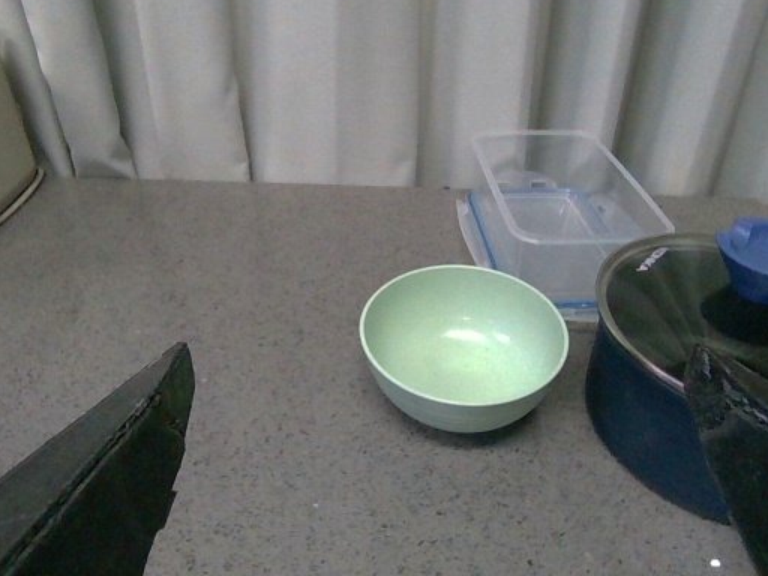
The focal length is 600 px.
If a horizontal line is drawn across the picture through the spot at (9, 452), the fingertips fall above it.
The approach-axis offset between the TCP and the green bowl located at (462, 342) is 0.27 m.
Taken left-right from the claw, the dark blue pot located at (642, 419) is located 0.14 m right.
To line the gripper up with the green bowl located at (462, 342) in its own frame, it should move 0.05 m right and 0.23 m down.
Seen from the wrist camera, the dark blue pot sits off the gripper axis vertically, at 0.20 m down.
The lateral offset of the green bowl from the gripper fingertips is 0.05 m right.
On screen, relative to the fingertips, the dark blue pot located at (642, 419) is lower.
